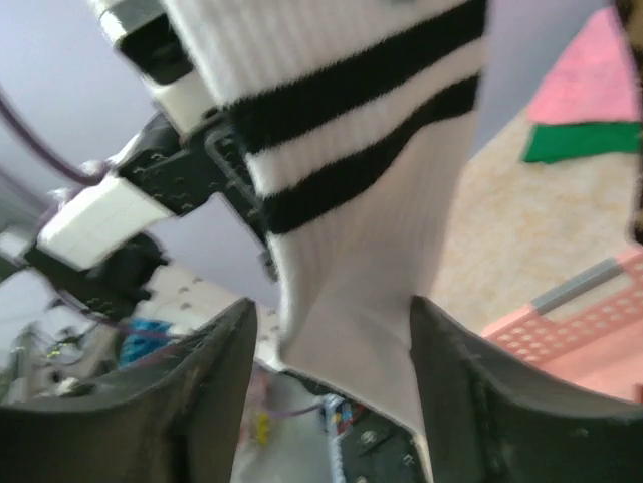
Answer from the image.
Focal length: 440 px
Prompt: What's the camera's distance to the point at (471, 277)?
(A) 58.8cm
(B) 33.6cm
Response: (A)

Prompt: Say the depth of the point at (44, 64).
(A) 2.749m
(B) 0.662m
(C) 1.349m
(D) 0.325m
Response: (B)

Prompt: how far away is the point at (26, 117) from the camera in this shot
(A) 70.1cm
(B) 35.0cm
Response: (A)

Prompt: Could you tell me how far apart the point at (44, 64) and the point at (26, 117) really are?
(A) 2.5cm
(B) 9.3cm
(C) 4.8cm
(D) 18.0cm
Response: (B)

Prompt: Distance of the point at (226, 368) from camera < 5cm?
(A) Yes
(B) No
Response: (B)

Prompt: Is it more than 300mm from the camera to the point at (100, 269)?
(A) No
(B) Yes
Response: (B)

